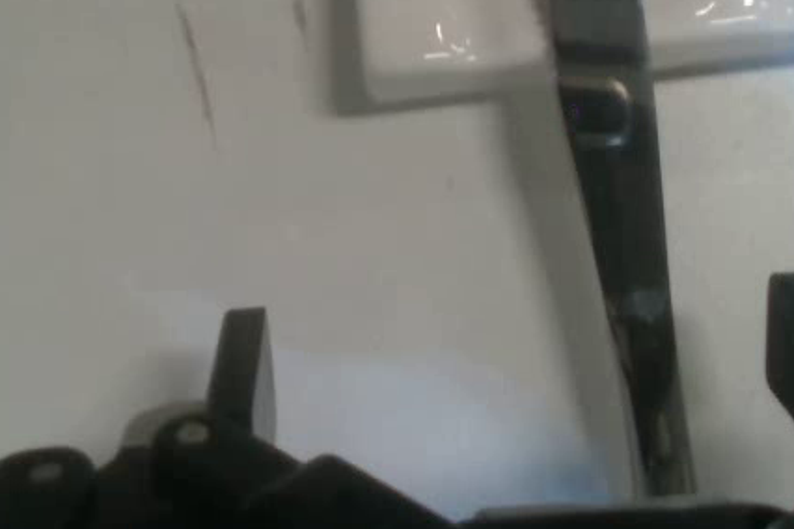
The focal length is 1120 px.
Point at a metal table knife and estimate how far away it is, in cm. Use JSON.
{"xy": [595, 10], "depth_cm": 21.2}
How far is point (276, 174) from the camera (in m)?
0.234
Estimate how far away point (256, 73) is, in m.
0.238
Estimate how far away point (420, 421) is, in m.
0.224
